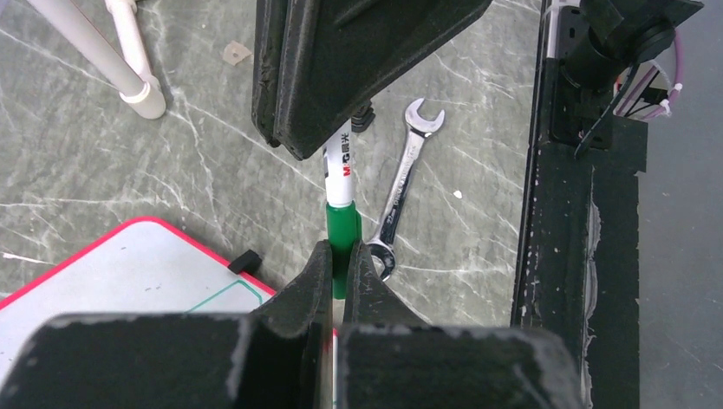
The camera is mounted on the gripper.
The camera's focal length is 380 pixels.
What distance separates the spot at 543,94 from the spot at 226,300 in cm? ~42.5 cm
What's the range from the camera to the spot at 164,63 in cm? ~47.5 cm
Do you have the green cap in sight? Yep
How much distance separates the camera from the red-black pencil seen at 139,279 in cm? I'd need a view that shows the red-black pencil, and this one doesn't.
